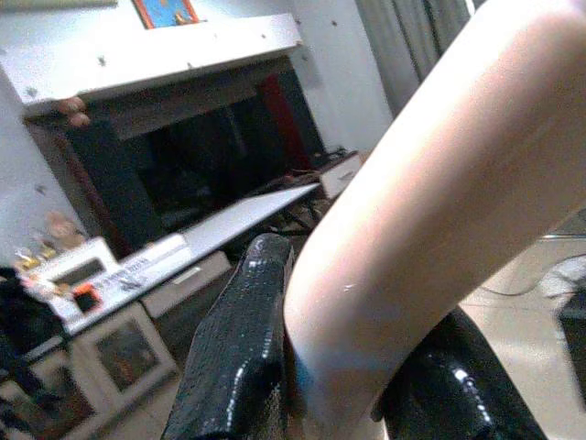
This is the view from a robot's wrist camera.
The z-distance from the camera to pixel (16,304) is 95.0 centimeters.
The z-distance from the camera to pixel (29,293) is 99.2 centimeters.
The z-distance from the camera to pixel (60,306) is 111.5 centimeters.
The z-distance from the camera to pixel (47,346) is 99.7 centimeters.
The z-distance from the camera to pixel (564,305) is 89.1 centimeters.
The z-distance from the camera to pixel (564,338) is 86.2 centimeters.
